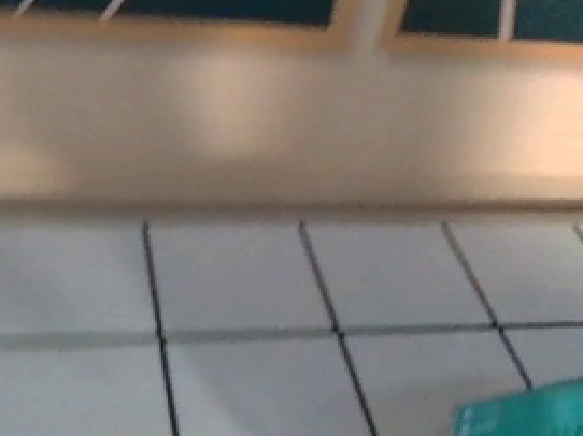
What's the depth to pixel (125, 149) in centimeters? 53
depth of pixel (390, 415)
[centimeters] 43
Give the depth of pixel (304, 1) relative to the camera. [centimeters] 51
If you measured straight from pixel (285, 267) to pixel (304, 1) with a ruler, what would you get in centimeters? 15
